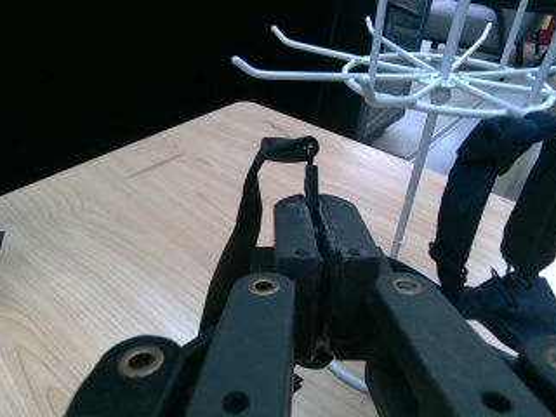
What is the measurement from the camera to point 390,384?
0.07 m

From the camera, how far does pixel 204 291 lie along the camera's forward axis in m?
0.33

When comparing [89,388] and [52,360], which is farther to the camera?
[52,360]

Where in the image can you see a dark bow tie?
(523,216)

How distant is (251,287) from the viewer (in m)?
0.07

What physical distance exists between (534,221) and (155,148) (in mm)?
476

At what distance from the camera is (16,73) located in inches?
32.35

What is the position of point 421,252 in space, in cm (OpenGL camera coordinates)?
(14.5, -4.5, -38.1)

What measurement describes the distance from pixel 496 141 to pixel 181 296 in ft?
0.90

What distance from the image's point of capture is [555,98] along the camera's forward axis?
0.17 meters

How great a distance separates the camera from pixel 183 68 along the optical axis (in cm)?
118.2

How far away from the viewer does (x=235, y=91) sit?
139.1cm

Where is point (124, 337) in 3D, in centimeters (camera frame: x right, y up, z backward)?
(-12.0, -10.1, -29.6)

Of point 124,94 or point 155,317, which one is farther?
point 124,94

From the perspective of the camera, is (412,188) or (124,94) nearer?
(412,188)

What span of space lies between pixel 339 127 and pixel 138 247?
1.32 metres

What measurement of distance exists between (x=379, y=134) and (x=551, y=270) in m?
1.64

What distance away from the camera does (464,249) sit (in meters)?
0.16
